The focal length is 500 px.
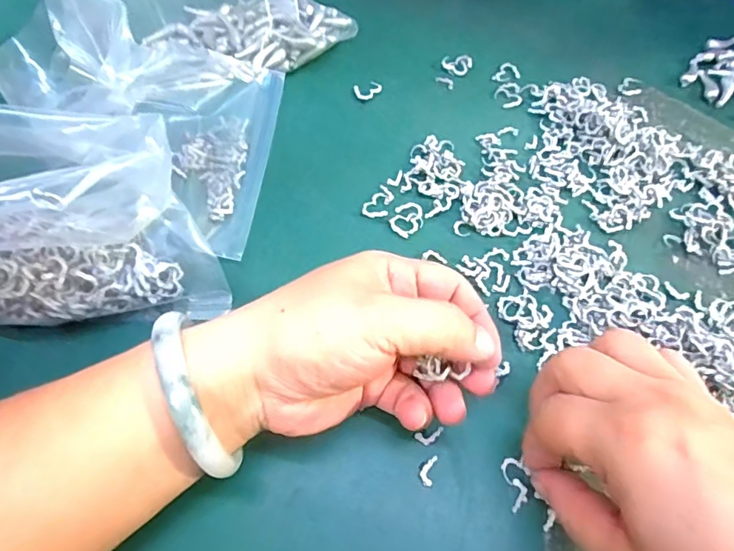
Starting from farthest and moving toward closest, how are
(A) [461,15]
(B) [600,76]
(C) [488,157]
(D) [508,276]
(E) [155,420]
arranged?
1. (A) [461,15]
2. (B) [600,76]
3. (C) [488,157]
4. (D) [508,276]
5. (E) [155,420]

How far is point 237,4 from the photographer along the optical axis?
378 millimetres

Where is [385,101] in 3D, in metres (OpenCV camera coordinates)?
(0.013, -0.120, 0.349)

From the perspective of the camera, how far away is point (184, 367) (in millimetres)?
178

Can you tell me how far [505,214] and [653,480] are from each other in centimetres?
17.4

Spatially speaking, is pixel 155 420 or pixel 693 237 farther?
pixel 693 237

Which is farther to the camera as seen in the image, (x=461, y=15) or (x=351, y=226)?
(x=461, y=15)

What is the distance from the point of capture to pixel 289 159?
1.055 ft

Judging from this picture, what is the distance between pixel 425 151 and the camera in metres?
0.324

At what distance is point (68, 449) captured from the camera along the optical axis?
17.5 centimetres

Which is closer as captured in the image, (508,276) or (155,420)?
(155,420)

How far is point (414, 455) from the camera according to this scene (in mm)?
238

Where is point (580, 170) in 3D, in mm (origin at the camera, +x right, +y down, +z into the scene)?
(136, -67, 321)

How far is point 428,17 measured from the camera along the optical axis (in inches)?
15.69

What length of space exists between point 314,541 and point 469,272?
15.7 cm

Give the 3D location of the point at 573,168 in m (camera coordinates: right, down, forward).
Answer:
(0.131, -0.068, 0.319)

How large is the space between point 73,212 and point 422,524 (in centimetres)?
20.0

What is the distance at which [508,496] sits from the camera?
0.757 ft

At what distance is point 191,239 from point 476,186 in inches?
6.71

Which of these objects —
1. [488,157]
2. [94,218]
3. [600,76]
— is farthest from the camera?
[600,76]

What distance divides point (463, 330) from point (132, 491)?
0.436 ft

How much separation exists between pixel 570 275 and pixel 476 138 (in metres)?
0.114

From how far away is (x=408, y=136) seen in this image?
334mm
